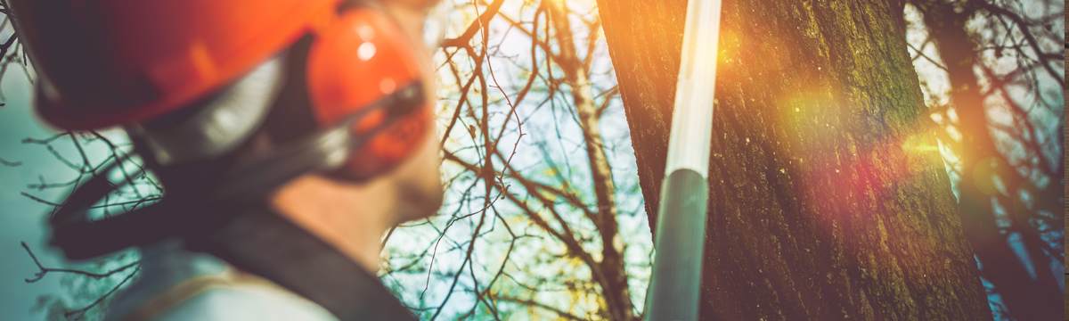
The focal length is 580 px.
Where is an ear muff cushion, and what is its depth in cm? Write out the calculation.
Pixel: (364, 81)
Edge pixels: (346, 11), (388, 167)
Apparent size = sqrt((388 - 346)^2 + (167 - 11)^2) = 162 px
True size ≈ 9.5 cm
Depth = focal length * true size / apparent size = 580 * 9.5 / 162 = 34.0 cm
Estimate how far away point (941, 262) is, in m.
0.442
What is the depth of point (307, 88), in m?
0.326
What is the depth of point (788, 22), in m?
0.466
